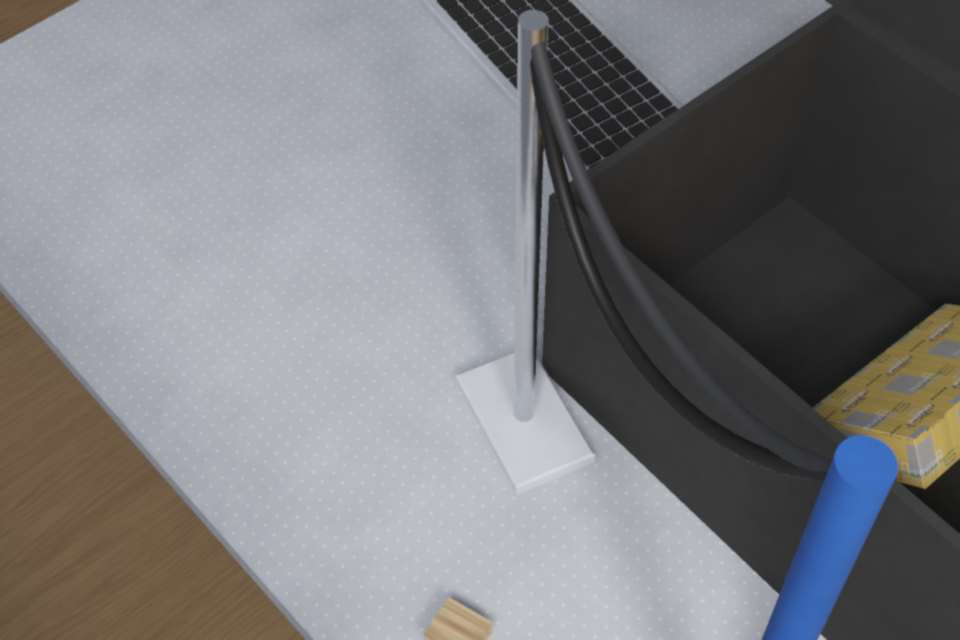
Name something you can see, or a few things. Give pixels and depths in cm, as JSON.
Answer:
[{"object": "box", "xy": [908, 399], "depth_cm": 95.2}]

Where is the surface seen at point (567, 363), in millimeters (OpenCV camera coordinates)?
(70, 35, 1089)

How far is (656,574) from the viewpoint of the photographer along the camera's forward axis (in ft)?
3.373

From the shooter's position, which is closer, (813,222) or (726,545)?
(726,545)

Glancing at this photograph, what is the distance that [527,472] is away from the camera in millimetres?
1063

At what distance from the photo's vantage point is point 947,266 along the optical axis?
112.0 cm

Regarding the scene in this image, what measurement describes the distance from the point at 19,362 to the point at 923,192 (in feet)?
4.357

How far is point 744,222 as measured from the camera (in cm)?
120.5

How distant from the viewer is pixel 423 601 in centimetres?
101.8

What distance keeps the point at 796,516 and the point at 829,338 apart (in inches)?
10.19

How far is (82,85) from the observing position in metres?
1.335

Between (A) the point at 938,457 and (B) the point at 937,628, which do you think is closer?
(B) the point at 937,628

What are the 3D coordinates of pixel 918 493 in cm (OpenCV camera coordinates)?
(34.0, 13.4, 106.1)

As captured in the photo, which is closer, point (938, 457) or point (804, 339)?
point (938, 457)

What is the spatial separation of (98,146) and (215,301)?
0.224m

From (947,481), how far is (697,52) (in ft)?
1.653

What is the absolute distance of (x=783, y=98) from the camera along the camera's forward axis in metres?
1.094

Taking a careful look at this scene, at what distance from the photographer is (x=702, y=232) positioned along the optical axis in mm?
1157
